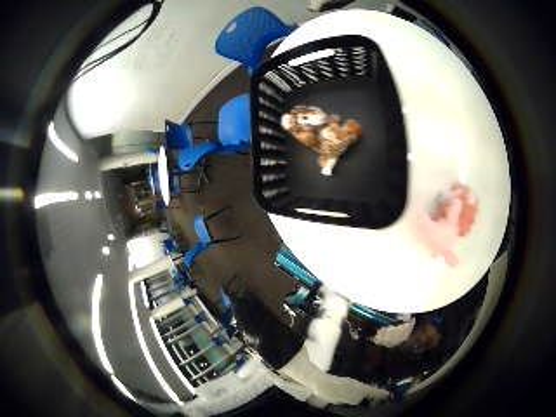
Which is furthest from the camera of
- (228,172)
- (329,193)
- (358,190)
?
(228,172)

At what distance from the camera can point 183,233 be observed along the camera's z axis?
413.8 centimetres

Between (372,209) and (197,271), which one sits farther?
(197,271)

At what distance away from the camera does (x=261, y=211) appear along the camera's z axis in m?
1.668

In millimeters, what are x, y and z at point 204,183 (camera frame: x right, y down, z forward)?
(-1479, -452, 2453)

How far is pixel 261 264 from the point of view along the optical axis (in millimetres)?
1872

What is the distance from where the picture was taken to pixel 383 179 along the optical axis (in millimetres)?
240

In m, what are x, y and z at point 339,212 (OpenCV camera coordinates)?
(0.121, 0.014, 0.237)

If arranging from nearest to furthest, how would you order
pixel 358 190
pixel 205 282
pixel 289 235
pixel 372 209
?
1. pixel 372 209
2. pixel 358 190
3. pixel 289 235
4. pixel 205 282

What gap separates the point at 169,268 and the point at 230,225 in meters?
6.428

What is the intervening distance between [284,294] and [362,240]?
6.275 ft

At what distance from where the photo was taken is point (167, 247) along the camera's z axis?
417.9 centimetres

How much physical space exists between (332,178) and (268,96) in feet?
0.921

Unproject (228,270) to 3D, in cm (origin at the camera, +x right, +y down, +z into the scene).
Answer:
(-102.6, 138.7, 253.1)

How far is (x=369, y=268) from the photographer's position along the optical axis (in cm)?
29.3

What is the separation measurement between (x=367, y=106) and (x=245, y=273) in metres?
2.550

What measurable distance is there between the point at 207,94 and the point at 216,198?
7.405ft

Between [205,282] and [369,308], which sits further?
[205,282]

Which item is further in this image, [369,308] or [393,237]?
[369,308]

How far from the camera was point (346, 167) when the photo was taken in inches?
11.29

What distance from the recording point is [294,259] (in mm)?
544

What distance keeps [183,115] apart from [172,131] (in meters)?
2.256

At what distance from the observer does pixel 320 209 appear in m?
0.263
